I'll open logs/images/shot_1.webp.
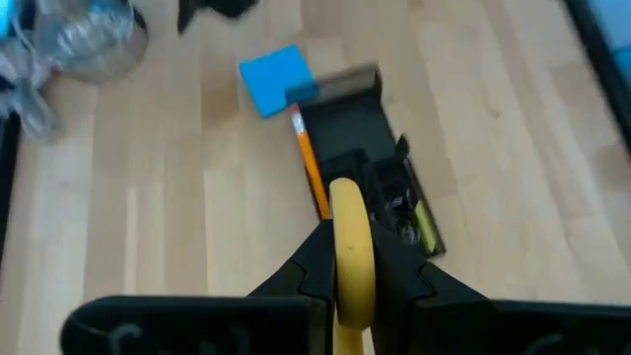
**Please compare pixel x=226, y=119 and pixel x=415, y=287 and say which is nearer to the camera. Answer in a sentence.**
Out of pixel x=226, y=119 and pixel x=415, y=287, closest to the camera is pixel x=415, y=287.

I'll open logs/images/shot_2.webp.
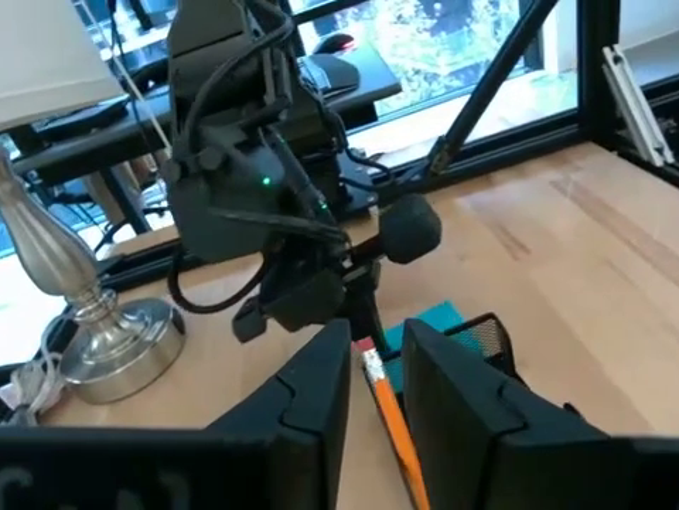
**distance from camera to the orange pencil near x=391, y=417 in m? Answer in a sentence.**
The camera sees the orange pencil near x=391, y=417 at a depth of 0.216 m.

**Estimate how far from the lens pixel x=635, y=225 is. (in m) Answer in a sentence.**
From the viewpoint of this photo, pixel x=635, y=225 is 0.437 m away.

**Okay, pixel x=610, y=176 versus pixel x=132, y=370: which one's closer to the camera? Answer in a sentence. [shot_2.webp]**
Checking pixel x=610, y=176 against pixel x=132, y=370, the one with less depth is pixel x=132, y=370.

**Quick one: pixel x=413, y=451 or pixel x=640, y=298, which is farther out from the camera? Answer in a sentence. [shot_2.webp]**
Checking pixel x=640, y=298 against pixel x=413, y=451, the farther from the camera turns out to be pixel x=640, y=298.

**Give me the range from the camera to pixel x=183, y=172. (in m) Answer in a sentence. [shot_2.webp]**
The z-distance from the camera to pixel x=183, y=172 is 0.273 m.

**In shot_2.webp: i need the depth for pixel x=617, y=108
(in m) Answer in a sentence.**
The picture puts pixel x=617, y=108 at a depth of 0.553 m.

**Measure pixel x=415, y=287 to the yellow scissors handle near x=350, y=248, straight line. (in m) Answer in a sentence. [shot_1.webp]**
Measured point to point, pixel x=415, y=287 and the yellow scissors handle near x=350, y=248 are 0.022 m apart.

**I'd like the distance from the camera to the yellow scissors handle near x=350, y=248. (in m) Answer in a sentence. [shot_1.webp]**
The camera sees the yellow scissors handle near x=350, y=248 at a depth of 0.082 m.

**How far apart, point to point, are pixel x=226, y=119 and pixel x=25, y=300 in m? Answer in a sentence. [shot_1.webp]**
distance from pixel x=226, y=119 to pixel x=25, y=300 is roughly 0.298 m

